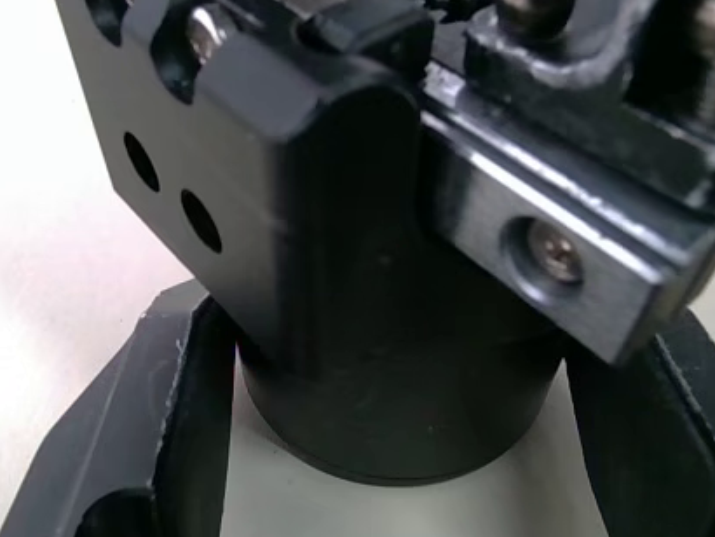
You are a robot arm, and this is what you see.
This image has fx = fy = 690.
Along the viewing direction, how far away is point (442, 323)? 6.4 cm
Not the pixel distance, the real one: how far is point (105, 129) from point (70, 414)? 2.8 cm
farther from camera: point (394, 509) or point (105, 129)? Point (394, 509)
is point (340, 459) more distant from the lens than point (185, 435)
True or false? True
